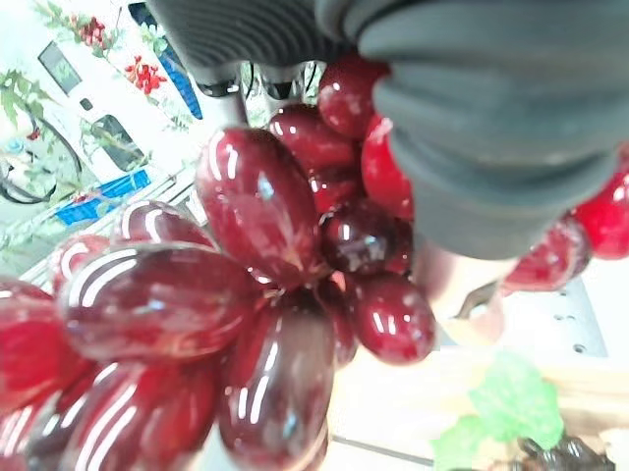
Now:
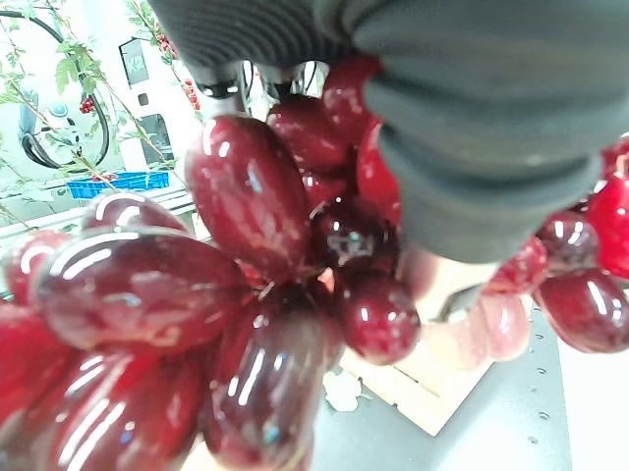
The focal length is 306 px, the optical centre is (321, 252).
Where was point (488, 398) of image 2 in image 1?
hidden
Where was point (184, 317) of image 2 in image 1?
moved
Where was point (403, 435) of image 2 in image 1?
hidden
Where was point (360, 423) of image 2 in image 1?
hidden
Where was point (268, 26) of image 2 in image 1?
on the gripper
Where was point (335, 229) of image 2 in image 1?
moved
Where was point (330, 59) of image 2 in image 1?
on the gripper
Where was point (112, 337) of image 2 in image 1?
moved
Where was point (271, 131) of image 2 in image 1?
on the gripper
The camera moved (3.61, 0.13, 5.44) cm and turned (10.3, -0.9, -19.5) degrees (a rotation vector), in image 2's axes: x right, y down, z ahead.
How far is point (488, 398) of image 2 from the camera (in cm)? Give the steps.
Match in image 1: hidden, so can't triangulate
Depth by eye: about 41.8 cm
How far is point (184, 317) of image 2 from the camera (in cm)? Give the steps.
Match in image 1: it moved, so can't triangulate
Depth by eye: about 6.3 cm
